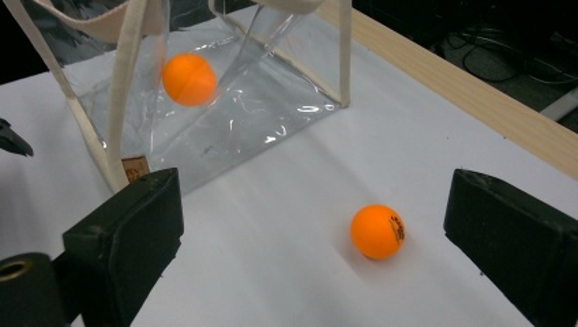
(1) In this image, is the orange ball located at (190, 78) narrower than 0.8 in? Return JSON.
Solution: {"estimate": false}
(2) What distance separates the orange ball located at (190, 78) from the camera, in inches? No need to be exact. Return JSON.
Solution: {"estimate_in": 8}
